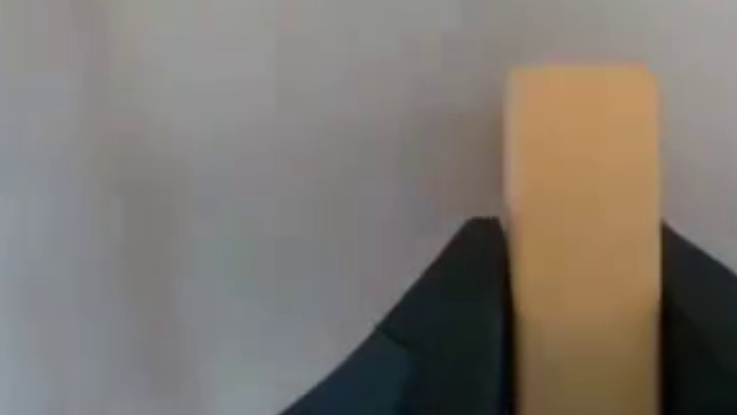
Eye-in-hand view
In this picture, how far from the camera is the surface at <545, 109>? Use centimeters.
8.5 cm
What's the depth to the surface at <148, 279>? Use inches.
4.8 in
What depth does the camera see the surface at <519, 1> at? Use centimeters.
10.9 cm
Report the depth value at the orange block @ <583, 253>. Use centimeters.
8.4 cm
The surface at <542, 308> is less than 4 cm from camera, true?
No
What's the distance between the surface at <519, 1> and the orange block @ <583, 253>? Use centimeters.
4.1 cm
